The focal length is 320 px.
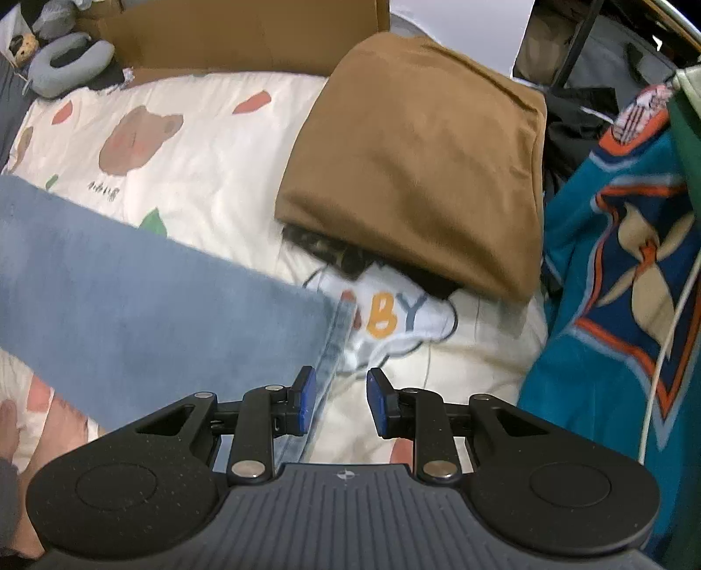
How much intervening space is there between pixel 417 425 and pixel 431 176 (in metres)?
0.26

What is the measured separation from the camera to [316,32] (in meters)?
0.43

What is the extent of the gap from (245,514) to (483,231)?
28.0 cm

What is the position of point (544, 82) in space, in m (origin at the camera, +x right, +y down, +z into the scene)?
(0.460, -0.501, 0.511)

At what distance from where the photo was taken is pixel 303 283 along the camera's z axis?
0.34 metres

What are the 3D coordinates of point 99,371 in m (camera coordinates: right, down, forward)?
(-0.286, 0.084, 0.288)

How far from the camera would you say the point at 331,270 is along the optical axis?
33.9 cm

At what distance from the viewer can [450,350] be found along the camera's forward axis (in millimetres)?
305

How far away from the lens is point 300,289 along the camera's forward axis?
321 millimetres

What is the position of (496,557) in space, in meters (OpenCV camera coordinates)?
(0.023, 0.039, 0.033)

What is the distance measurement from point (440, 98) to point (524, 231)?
0.547 ft

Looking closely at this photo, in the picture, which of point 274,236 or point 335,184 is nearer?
point 335,184

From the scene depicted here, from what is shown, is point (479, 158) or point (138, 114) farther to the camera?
point (138, 114)

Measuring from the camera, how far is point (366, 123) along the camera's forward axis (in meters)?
0.30

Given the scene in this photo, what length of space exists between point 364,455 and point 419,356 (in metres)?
0.11

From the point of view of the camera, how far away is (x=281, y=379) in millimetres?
294

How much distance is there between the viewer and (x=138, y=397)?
0.28m

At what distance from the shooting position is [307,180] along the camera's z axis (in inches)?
11.78

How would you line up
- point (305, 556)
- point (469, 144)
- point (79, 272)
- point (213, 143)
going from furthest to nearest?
point (213, 143) → point (79, 272) → point (469, 144) → point (305, 556)

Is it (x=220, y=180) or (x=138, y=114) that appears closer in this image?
(x=220, y=180)

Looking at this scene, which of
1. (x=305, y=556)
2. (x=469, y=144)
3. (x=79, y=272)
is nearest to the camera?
(x=305, y=556)

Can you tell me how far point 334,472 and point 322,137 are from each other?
318mm

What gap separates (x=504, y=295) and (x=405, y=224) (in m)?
0.11
